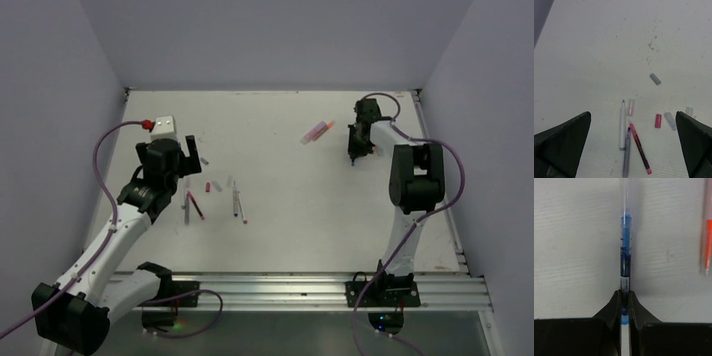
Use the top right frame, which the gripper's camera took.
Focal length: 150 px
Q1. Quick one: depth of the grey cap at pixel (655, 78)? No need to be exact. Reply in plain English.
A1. The grey cap at pixel (655, 78) is at a depth of 35 cm.

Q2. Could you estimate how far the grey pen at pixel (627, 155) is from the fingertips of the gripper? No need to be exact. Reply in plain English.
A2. The distance separating the grey pen at pixel (627, 155) from the fingertips is 19 cm.

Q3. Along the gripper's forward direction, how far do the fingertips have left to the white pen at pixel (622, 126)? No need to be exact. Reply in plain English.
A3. The fingertips would come level with the white pen at pixel (622, 126) after a forward move of 7 cm.

